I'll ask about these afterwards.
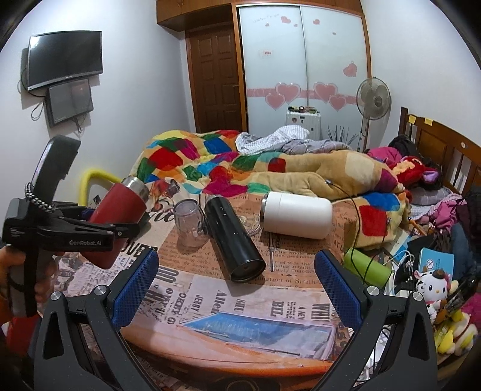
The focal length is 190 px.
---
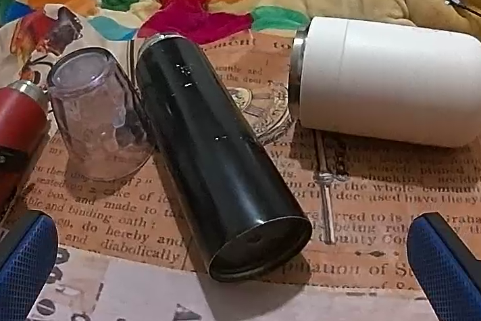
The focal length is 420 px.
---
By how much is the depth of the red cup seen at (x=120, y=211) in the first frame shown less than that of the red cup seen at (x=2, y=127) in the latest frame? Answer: 10.8 cm
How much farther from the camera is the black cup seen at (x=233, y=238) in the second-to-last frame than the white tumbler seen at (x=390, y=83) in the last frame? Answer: 6.2 cm
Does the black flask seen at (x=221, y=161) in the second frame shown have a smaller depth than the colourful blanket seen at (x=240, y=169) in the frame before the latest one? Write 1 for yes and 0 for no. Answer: 1
